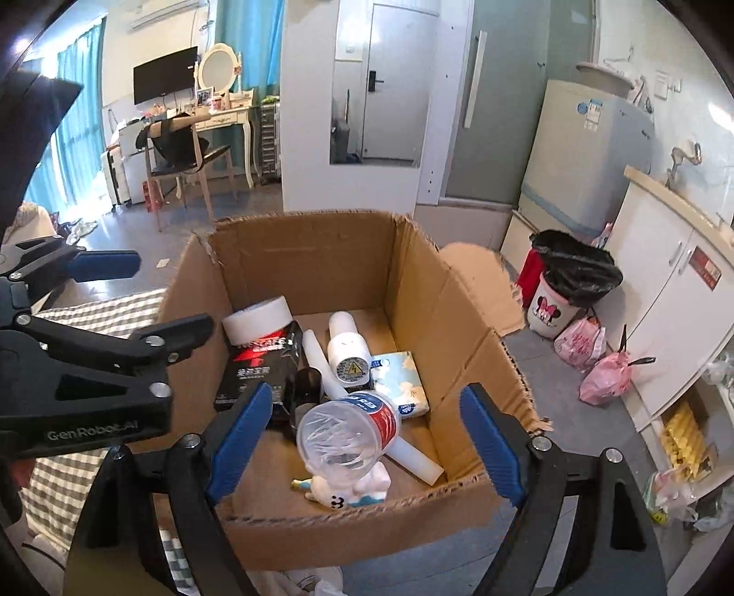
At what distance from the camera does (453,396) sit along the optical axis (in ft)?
0.763

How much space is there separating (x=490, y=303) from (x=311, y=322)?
0.791 ft

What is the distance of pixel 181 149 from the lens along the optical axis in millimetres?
1144

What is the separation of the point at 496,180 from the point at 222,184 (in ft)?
7.068

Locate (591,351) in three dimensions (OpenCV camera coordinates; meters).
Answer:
(0.864, 0.169, 0.833)

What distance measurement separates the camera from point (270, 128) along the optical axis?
69.43 inches

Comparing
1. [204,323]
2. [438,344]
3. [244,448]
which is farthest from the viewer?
[438,344]

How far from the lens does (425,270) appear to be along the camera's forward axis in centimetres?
27.4

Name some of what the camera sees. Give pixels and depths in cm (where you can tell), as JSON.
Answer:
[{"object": "grey-and-white striped cloth", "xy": [92, 312]}, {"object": "white cylinder", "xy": [347, 348], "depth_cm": 27.4}, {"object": "open cardboard box", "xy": [320, 256], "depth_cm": 32.9}, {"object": "small white toy", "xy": [353, 488], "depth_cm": 18.5}, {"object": "black bag", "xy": [569, 284], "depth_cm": 83.0}, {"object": "black-and-red box", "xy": [261, 366], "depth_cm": 26.3}]

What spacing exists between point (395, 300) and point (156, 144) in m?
1.675

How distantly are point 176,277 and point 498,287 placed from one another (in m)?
0.266

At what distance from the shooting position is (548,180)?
3.357ft

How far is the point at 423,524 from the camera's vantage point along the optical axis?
120 millimetres

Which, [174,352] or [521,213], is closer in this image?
[174,352]

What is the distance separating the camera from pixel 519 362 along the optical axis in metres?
0.945

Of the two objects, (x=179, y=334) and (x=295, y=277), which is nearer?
(x=179, y=334)

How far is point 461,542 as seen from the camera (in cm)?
50.8

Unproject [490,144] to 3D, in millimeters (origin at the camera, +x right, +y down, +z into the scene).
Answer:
(590, -784, 1098)
